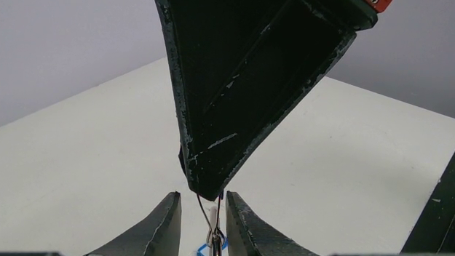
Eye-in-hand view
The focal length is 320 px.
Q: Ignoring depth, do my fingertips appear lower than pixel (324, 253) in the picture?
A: no
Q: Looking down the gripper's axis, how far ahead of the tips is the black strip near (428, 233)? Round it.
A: 12cm
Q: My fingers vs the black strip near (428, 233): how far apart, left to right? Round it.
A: 30cm right
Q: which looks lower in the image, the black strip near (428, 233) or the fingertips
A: the black strip near (428, 233)
